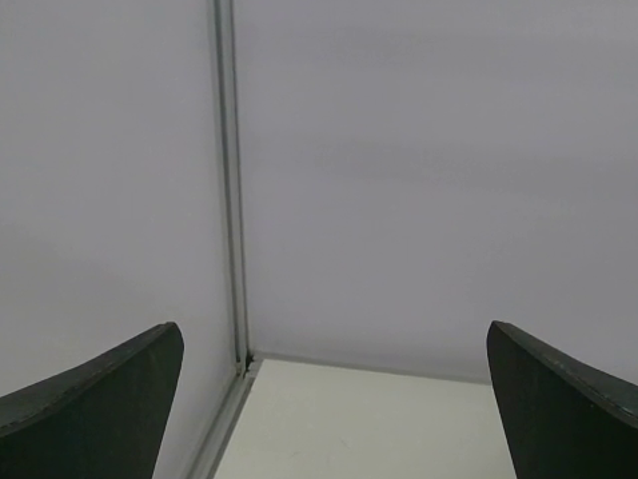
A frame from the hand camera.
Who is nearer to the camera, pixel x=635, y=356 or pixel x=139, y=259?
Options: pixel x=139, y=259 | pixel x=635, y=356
pixel x=139, y=259
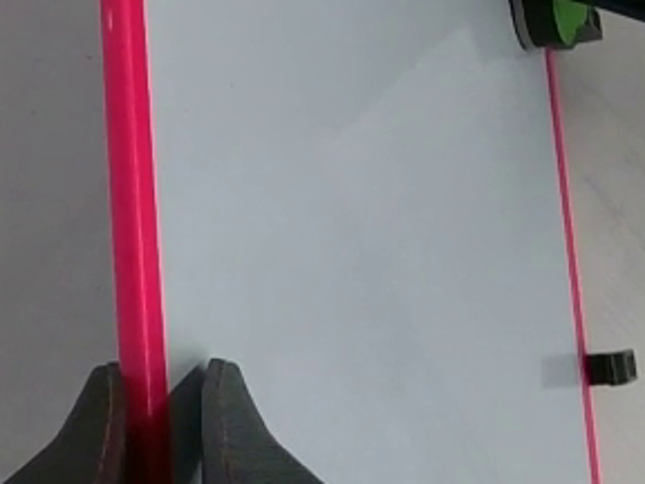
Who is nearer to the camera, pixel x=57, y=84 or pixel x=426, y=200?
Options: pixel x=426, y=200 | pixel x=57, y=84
pixel x=426, y=200
